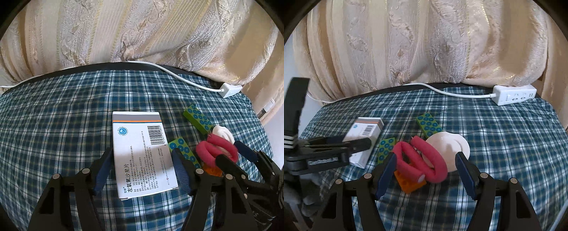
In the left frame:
Question: which is nearer, the surface at (151, 169) or the blue plaid cloth @ (62, 115)
Answer: The surface at (151, 169).

Question: Looking at this photo, what's the depth of the white medicine box @ (138, 142) in millimetres?
Answer: 119 mm.

Question: What distance is the surface at (175, 46) from the camera at in millimetres?
Answer: 217 mm.

